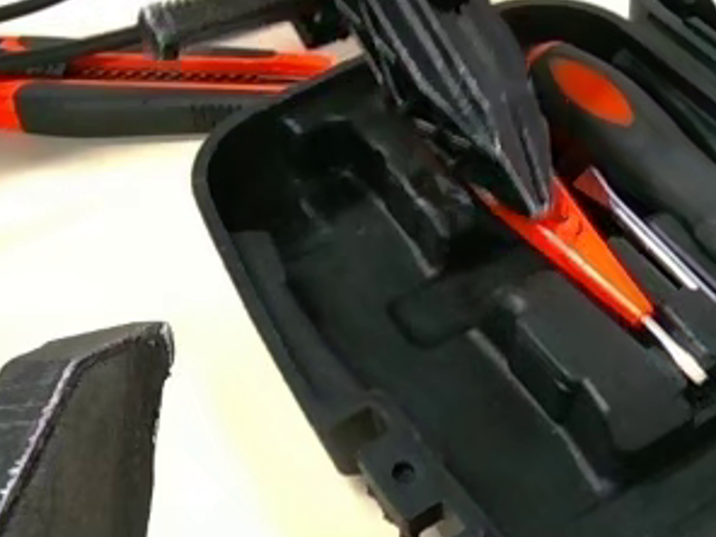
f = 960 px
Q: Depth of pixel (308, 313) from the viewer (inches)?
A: 9.7
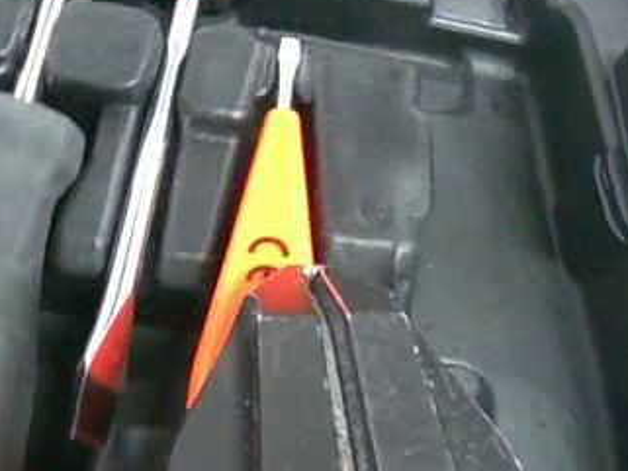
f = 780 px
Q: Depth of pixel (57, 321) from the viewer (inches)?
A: 4.3
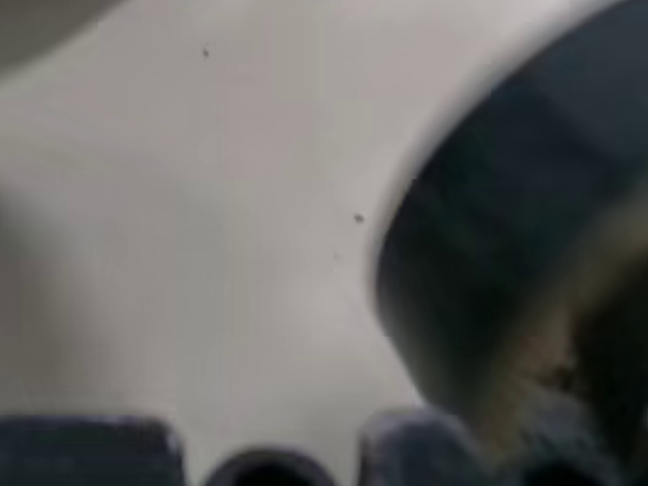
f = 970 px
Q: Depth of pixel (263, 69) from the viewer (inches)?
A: 4.3
